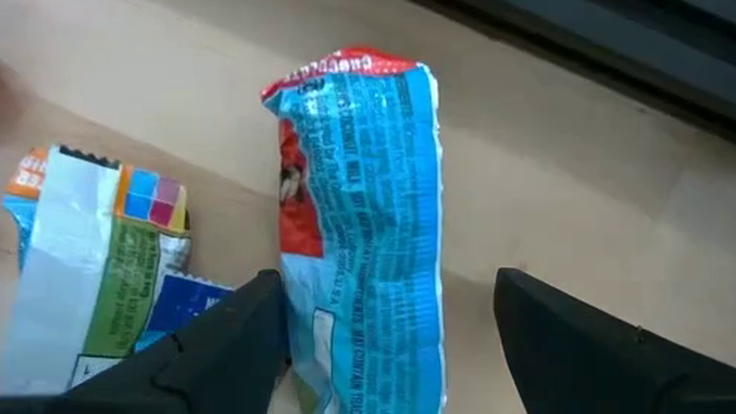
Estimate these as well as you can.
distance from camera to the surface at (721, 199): 11.0 centimeters.
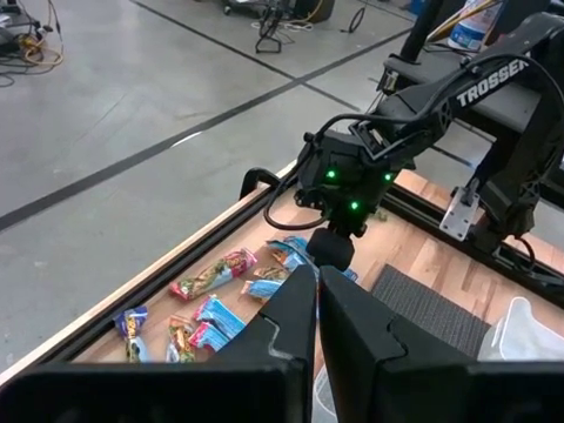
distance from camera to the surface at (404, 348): 6.1 centimeters.
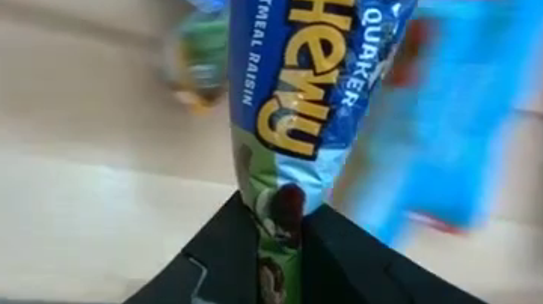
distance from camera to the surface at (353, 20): 7.8 centimeters.
